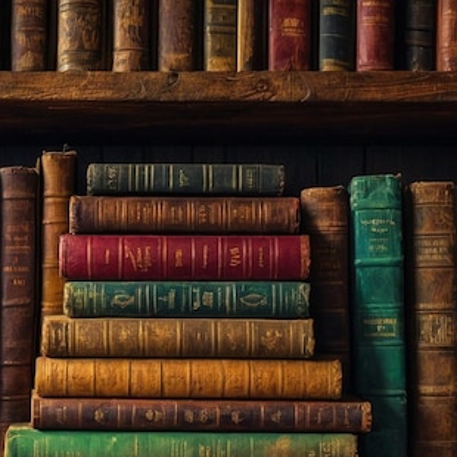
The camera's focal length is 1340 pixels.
Quick check: how far is the dark green tall book @ (x=379, y=325) from the surface at (x=254, y=36)? Answer in a sentence.
The direct distance between the dark green tall book @ (x=379, y=325) and the surface at (x=254, y=36) works out to 234 millimeters.
Guess how far the stack of books is from the lens. Answer in a sentence.
Along the camera's viewing axis, the stack of books is 967 millimeters out.
Give me the direct distance from the surface at (x=376, y=187) to the red book @ (x=183, y=257). Answer in a sentence.
A string stretched from the surface at (x=376, y=187) to the red book @ (x=183, y=257) would measure 156 millimeters.
Camera-to-red book @ (x=183, y=257) range? Answer in a sentence.
The red book @ (x=183, y=257) has a depth from the camera of 977 millimeters.
If I drew a straight line from the stack of books @ (x=186, y=344) to the surface at (x=348, y=59), how long would it be? Answer in a sentence.
The distance of the stack of books @ (x=186, y=344) from the surface at (x=348, y=59) is about 247 millimeters.
From this vantage point, how far off is the dark green tall book @ (x=379, y=325)? Answer in a sentence.
The dark green tall book @ (x=379, y=325) sits 996 millimeters from the camera.
